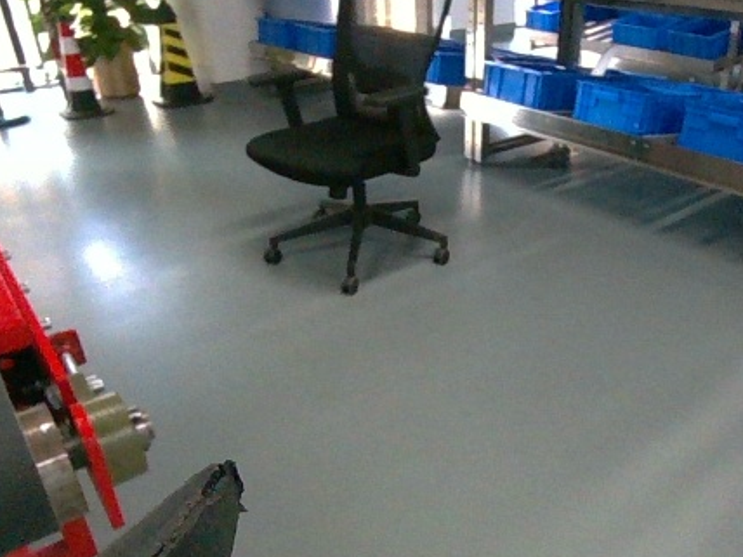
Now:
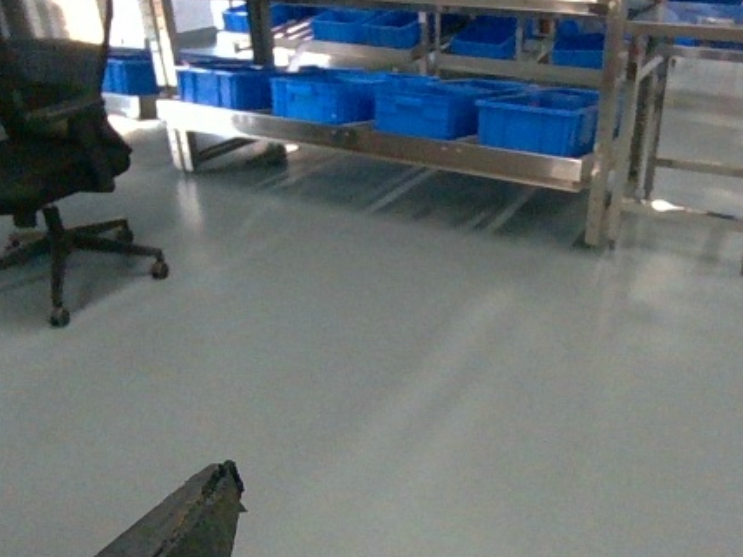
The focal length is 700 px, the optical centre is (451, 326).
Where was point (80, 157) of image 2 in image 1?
[396, 140]
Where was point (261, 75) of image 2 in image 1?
[568, 77]
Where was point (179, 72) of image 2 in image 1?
[488, 66]
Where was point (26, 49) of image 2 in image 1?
[367, 36]
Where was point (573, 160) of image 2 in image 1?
out of view
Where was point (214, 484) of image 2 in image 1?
on the gripper
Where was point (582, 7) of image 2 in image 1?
out of view
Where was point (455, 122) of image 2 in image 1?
out of view
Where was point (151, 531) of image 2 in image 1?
on the gripper
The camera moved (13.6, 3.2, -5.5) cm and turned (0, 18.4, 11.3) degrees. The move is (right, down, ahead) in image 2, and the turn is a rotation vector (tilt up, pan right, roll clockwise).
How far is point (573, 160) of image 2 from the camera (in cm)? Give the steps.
Match in image 1: out of view, so can't triangulate
Estimated depth ≈ 227.2 cm
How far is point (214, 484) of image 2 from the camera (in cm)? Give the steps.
Match in image 1: it moves with the camera, so can't triangulate
Estimated depth ≈ 9.2 cm
